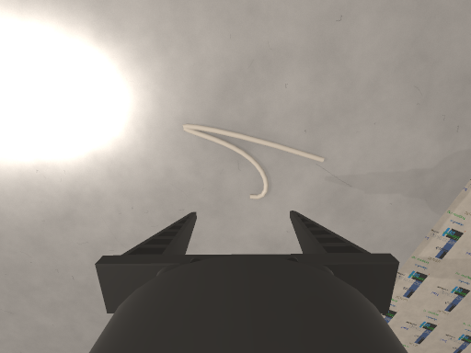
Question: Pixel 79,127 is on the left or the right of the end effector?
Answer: left

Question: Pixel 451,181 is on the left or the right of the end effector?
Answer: right

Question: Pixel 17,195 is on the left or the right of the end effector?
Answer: left

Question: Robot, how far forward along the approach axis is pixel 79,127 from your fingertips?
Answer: 0.115 meters

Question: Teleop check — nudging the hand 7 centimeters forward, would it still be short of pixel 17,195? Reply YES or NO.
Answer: YES

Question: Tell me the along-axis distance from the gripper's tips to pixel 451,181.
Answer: 0.128 meters

